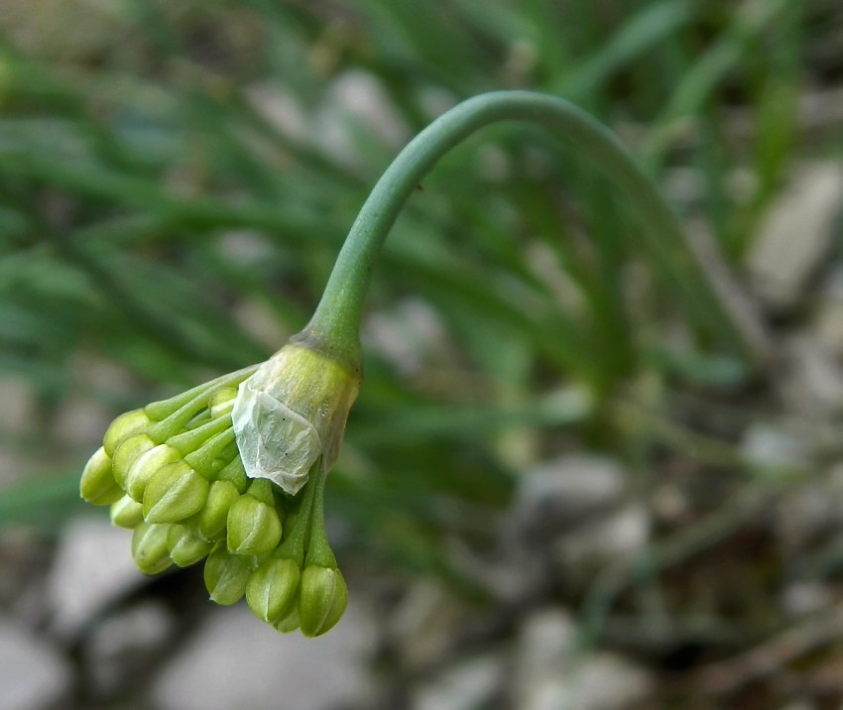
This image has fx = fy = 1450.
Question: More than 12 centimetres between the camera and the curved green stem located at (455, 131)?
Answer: No.

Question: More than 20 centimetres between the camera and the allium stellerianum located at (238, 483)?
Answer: No.

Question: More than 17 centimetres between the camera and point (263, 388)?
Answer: No.

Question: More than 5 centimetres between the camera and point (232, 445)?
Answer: Yes.

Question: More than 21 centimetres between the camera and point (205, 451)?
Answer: No.

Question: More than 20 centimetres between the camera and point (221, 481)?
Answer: No.

